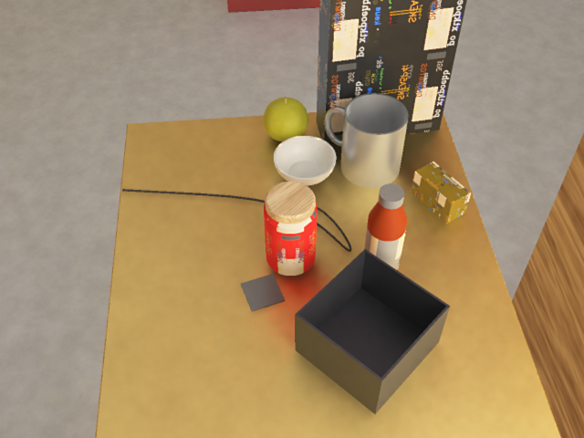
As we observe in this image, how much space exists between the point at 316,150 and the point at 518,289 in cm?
80.5

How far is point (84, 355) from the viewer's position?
1881 mm

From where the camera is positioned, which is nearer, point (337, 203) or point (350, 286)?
point (350, 286)

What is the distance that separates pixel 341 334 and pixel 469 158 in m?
1.669

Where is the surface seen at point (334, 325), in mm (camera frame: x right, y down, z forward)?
(54, 135, 865)

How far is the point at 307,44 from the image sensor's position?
2837 mm

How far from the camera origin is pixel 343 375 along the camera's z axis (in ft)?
2.585

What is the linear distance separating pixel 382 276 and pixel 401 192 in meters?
0.111

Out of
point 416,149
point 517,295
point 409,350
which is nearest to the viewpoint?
point 409,350

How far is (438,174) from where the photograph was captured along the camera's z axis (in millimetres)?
982

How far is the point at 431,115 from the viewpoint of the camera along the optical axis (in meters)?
1.082

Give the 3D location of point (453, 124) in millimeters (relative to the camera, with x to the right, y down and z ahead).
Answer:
(597, -348, 2504)

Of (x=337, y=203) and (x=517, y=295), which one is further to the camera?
(x=517, y=295)

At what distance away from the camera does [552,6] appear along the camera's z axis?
3.014 metres

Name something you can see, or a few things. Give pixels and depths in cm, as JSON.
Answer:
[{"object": "bin", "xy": [370, 328], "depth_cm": 86.2}, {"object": "jar", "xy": [290, 228], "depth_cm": 84.0}]

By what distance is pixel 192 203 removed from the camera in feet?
3.304

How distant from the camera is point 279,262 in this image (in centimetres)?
89.6

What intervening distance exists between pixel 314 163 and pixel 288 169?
4.1cm
